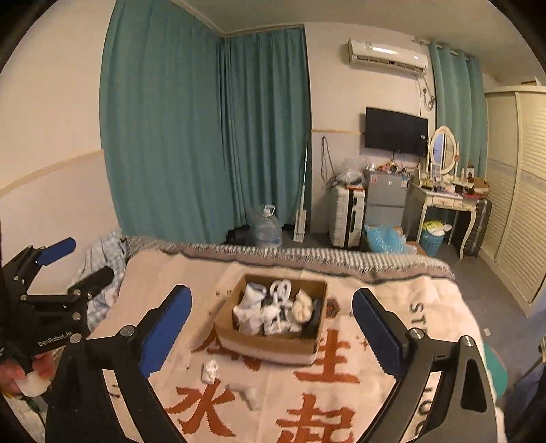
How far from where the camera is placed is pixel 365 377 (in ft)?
1.107

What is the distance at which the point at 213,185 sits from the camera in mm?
1953

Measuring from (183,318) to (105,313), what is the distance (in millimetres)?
617

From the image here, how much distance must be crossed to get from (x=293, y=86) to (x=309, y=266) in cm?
196.0

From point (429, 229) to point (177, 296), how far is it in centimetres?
222.8

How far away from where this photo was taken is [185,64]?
1.211 metres

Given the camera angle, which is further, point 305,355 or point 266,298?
point 266,298

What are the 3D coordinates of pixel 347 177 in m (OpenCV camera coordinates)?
(0.664, -0.454, 1.759)

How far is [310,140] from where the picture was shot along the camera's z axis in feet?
6.589

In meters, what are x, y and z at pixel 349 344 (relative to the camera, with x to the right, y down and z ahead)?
(0.183, 0.276, 0.420)

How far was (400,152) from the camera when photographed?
5.827ft

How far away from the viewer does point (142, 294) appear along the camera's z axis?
21.90 inches

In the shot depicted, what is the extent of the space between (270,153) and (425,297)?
2042mm

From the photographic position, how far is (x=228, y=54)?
1.697m

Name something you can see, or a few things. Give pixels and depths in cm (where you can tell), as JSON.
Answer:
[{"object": "blanket", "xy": [341, 392], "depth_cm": 31.0}, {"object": "wardrobe", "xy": [518, 191]}, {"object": "cardboard box", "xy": [273, 347], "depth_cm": 36.2}, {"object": "television", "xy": [396, 131], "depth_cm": 167.7}]

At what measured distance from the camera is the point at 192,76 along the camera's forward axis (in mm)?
1339

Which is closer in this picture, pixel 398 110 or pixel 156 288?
pixel 156 288

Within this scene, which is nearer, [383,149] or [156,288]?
[156,288]
